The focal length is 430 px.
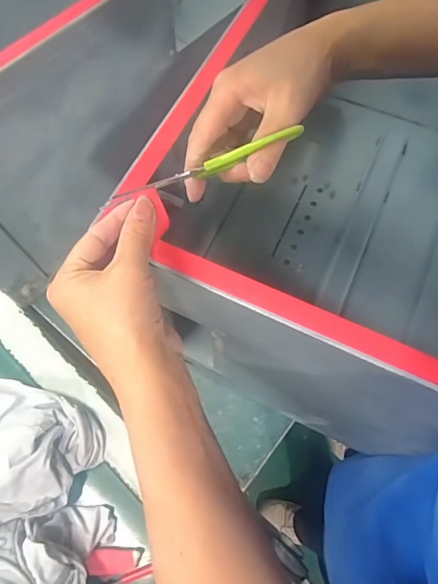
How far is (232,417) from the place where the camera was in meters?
0.548

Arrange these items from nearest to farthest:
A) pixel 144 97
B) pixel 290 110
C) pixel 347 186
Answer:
pixel 290 110 → pixel 144 97 → pixel 347 186

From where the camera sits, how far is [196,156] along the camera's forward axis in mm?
284

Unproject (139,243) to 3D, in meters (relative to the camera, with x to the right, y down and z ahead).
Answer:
(-0.045, -0.028, 0.240)

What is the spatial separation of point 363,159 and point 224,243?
0.901ft

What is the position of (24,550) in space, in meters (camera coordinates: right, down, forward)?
(-0.197, 0.259, 0.446)

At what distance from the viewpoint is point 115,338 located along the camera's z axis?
0.703 ft

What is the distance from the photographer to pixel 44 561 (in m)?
0.439

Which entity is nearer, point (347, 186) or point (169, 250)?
point (169, 250)

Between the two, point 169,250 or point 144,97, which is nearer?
point 169,250

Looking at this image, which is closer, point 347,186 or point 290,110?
point 290,110

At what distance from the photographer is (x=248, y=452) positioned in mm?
531

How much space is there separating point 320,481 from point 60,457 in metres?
0.894

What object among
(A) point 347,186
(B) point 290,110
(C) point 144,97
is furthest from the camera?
(A) point 347,186

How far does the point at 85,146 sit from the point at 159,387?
383mm

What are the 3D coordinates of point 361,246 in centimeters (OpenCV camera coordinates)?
(20.7, -7.0, 63.7)

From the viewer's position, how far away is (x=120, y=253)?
9.14 inches

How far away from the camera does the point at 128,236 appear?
0.240 meters

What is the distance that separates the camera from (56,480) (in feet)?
1.596

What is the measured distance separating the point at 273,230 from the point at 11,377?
41.2 cm

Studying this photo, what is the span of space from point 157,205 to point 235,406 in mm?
355

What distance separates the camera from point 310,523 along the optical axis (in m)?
1.140

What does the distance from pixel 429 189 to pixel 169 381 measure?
614mm
